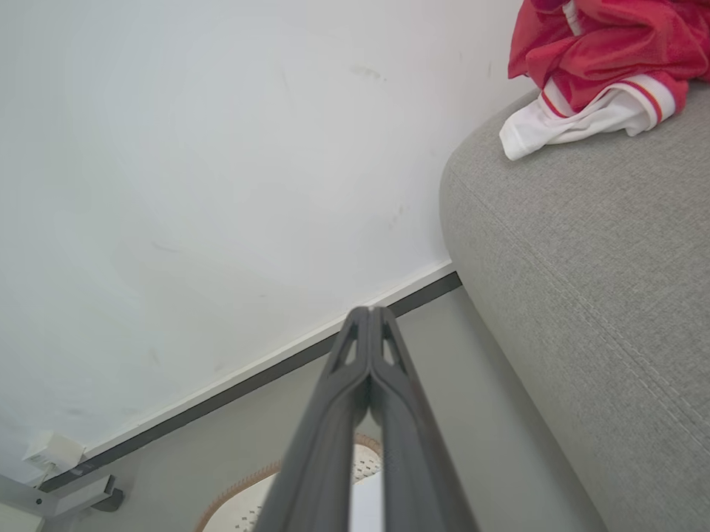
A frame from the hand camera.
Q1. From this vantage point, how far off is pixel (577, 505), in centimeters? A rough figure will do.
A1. The camera is 38 centimeters from pixel (577, 505).

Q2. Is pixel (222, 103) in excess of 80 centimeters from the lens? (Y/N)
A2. N.

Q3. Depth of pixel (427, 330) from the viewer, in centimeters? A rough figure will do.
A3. Around 69 centimeters.

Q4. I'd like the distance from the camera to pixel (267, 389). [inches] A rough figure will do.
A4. About 32 inches.

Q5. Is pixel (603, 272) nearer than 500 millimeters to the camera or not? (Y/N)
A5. Y.

